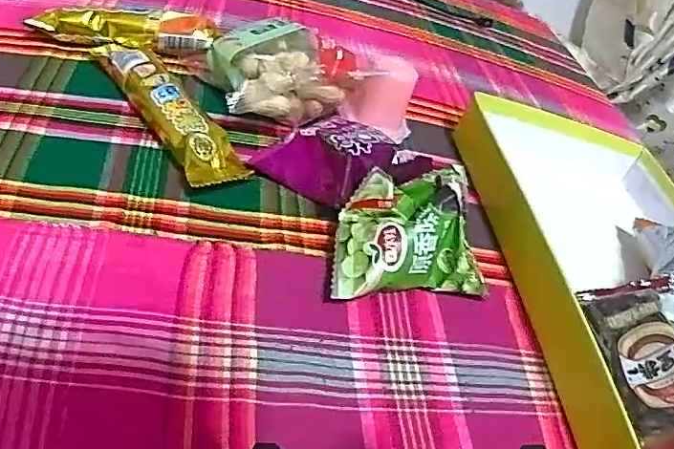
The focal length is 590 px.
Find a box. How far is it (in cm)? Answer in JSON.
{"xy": [559, 184], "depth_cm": 36.3}
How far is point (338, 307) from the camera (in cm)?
23.5
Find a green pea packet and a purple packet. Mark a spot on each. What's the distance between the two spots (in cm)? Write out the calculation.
Green pea packet: at (400, 236), depth ~ 23.0 cm
Purple packet: at (326, 159), depth ~ 24.9 cm
Difference across the image ~ 4.9 cm
Depth difference = 24.9 - 23.0 = 1.9 cm
Straight-line distance = sqrt(difference across the image**2 + depth difference**2) = sqrt(4.9**2 + 1.9**2) = 5.3 cm
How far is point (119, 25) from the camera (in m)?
0.277
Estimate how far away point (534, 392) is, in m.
0.244
